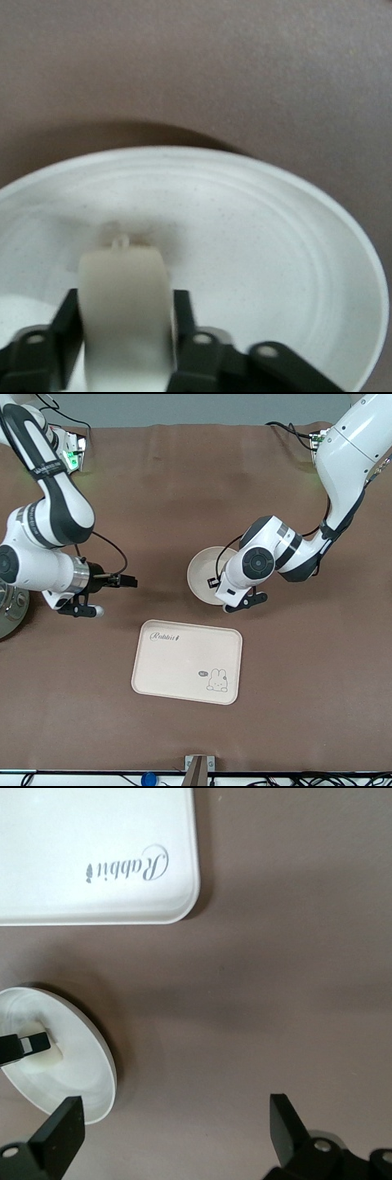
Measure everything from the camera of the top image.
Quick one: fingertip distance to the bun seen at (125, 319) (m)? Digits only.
0.037

